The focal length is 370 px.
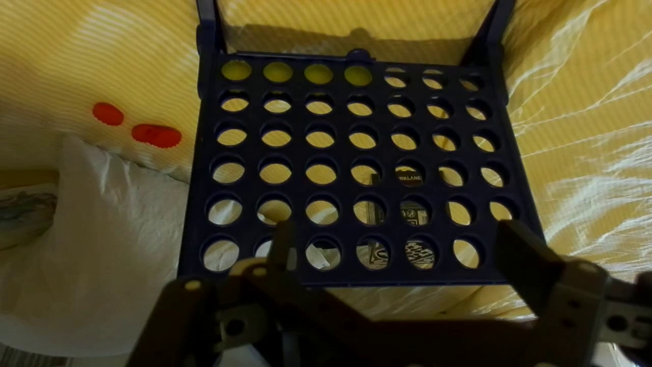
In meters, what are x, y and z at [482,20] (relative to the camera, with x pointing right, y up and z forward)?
(0.140, 0.151, 0.340)

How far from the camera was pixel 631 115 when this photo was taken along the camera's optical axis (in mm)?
430

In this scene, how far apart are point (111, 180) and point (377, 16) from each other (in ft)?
1.22

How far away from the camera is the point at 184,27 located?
0.34m

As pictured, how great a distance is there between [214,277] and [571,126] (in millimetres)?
422

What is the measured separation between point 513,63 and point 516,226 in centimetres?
25.7

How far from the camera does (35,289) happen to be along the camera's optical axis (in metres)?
0.49

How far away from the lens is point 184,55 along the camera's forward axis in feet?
1.19

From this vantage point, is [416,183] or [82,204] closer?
[416,183]

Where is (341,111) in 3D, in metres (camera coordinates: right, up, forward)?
(0.011, 0.062, 0.309)

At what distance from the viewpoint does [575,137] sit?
0.46 m

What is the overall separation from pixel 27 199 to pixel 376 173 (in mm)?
509

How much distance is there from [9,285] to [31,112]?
0.822ft

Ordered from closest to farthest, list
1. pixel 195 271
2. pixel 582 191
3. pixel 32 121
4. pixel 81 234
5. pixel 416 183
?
pixel 195 271, pixel 416 183, pixel 32 121, pixel 81 234, pixel 582 191

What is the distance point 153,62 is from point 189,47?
0.142ft

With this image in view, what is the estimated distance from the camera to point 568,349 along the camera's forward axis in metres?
0.07

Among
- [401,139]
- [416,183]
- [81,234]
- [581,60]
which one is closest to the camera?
[416,183]

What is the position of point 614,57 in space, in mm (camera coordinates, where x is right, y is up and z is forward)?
(267, 120, 349)

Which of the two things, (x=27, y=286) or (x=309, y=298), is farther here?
(x=27, y=286)

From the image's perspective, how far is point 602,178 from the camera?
1.860 feet

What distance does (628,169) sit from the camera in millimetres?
548

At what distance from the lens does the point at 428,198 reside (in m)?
0.28
